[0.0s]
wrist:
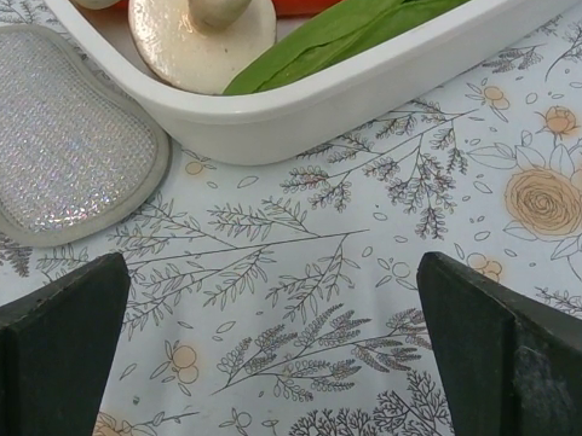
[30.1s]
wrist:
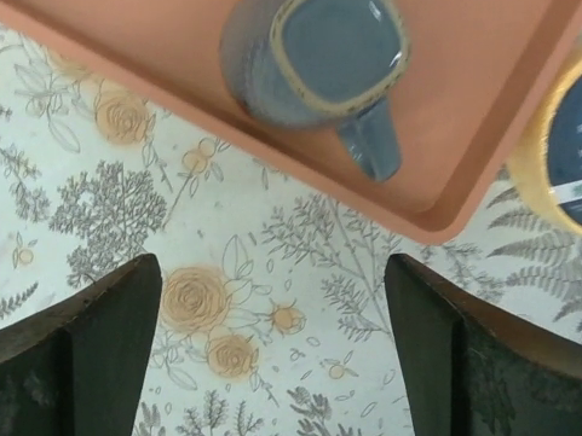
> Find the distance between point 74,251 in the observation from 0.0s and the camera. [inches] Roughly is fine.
10 inches
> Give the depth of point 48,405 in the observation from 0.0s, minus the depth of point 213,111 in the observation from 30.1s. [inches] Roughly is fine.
-6 inches
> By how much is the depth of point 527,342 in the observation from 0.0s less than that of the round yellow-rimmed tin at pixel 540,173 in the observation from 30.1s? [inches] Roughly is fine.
7 inches
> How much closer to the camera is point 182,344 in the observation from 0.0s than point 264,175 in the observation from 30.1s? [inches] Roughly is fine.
2 inches
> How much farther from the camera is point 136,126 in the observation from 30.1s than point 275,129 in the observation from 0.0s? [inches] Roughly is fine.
2 inches
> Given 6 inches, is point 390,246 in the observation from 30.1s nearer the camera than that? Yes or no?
no
